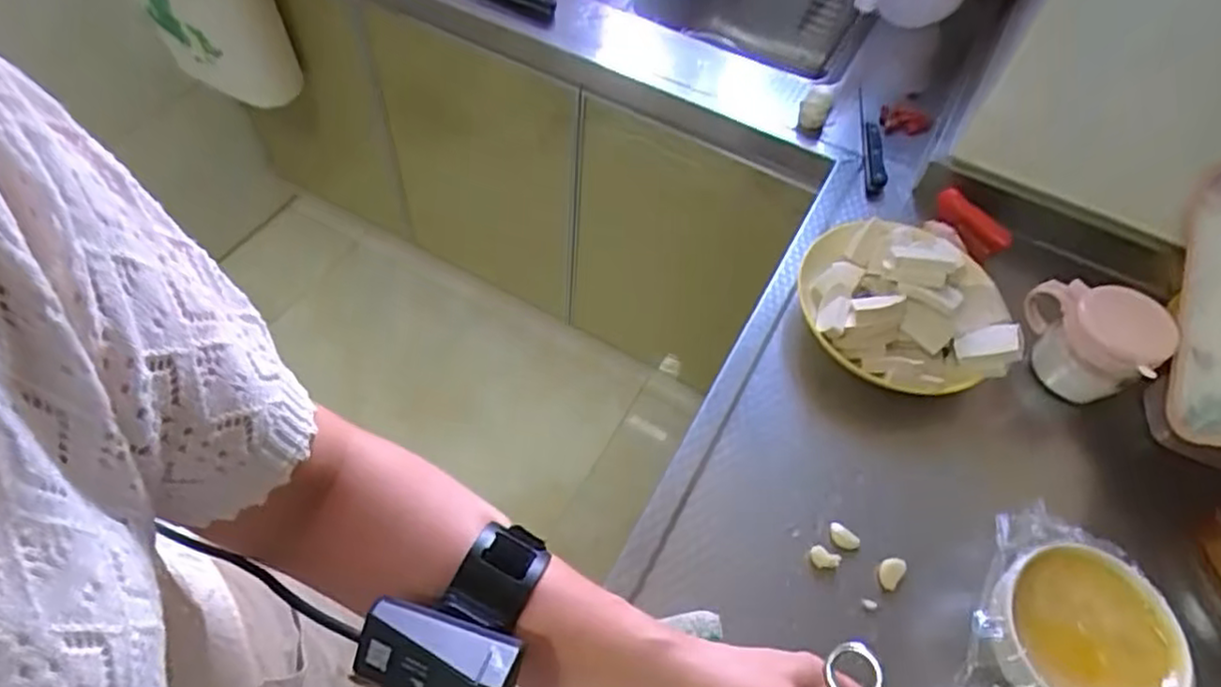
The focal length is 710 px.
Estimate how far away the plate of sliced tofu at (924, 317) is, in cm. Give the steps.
Edges: (807, 324), (1019, 324)
Real size ≈ 20.2 cm
Size in pixels = 1019 − 807 = 212 px
Depth = focal length × real size / size in pixels = 710 × 20.2 / 212 = 67.7 cm
